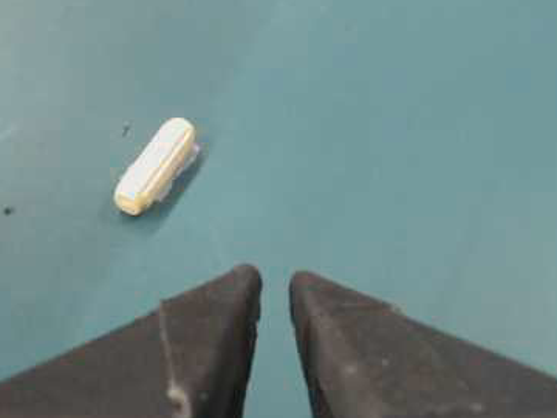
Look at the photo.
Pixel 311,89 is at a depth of 9.4 in.
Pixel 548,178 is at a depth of 9.3 in.
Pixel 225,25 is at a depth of 9.6 in.
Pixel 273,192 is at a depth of 8.6 in.
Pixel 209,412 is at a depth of 3.8 in.
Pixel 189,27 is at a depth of 9.5 in.
